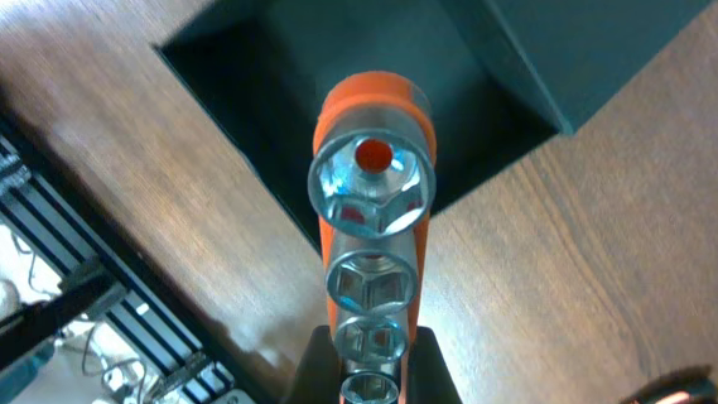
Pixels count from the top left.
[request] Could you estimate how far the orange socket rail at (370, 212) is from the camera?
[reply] 61 mm.
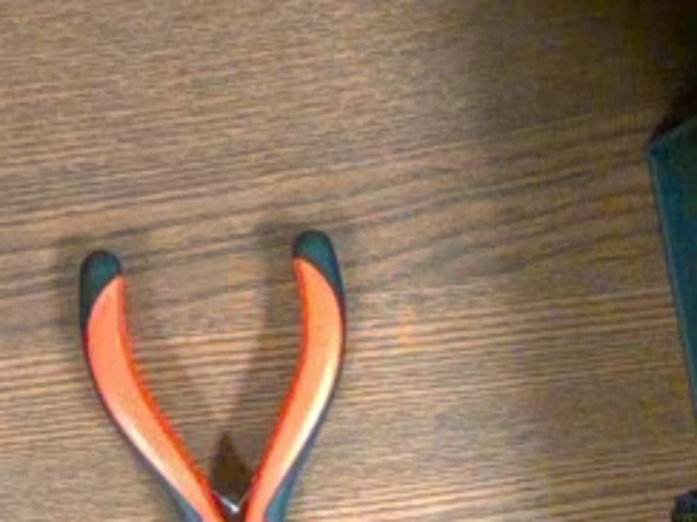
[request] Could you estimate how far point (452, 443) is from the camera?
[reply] 253 mm.
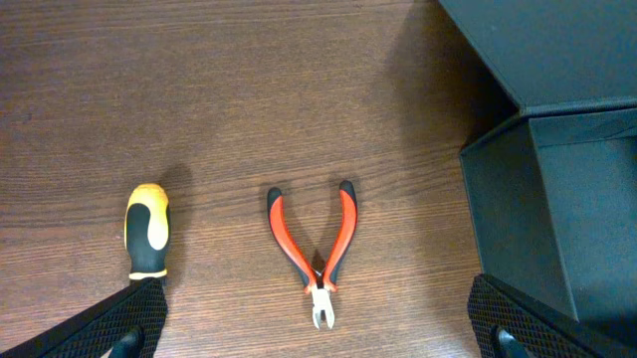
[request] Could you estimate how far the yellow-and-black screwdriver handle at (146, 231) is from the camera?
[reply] 221 mm.
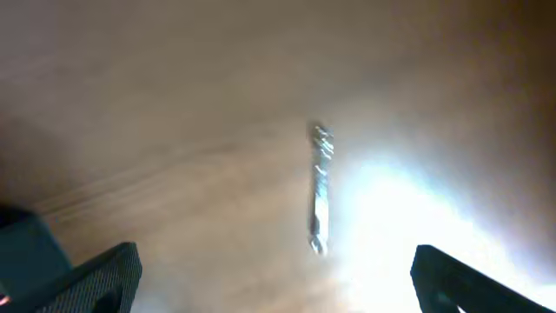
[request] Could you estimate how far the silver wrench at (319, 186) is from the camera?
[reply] 367 mm.
